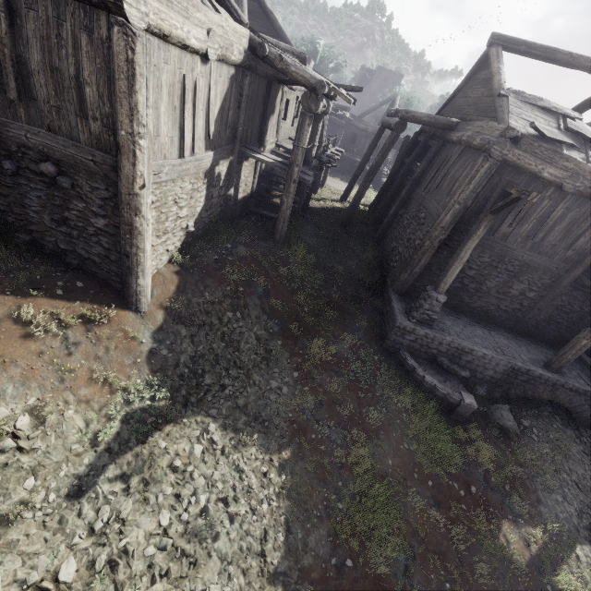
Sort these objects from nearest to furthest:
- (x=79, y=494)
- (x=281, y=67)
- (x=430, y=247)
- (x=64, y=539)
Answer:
(x=64, y=539)
(x=79, y=494)
(x=281, y=67)
(x=430, y=247)

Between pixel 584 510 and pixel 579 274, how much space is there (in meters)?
7.29

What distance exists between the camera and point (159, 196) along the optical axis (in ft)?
21.6

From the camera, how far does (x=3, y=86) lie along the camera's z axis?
5.16 metres

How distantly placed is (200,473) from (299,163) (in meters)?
8.91

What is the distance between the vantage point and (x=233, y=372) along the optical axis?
25.7ft

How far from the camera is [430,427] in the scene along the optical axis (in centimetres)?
841

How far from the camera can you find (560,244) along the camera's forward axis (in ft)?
32.9

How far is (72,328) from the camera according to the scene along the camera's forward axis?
5.85 metres

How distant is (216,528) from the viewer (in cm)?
548

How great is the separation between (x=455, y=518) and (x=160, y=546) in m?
6.44

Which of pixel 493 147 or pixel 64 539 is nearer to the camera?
pixel 64 539

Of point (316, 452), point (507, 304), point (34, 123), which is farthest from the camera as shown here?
point (507, 304)

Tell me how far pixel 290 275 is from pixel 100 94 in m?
6.94

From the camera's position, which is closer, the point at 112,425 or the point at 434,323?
the point at 112,425

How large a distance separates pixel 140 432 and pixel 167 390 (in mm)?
1028

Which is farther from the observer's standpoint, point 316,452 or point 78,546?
point 316,452

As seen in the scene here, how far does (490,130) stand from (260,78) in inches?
303

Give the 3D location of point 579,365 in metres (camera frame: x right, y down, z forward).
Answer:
(10.71, 2.63, 11.14)

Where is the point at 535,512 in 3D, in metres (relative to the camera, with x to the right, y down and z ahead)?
(6.11, 5.54, 7.53)

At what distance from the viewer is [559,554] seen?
709cm

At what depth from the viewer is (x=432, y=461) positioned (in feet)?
25.5

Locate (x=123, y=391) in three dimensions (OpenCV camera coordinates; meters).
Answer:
(-3.62, 2.01, 6.20)
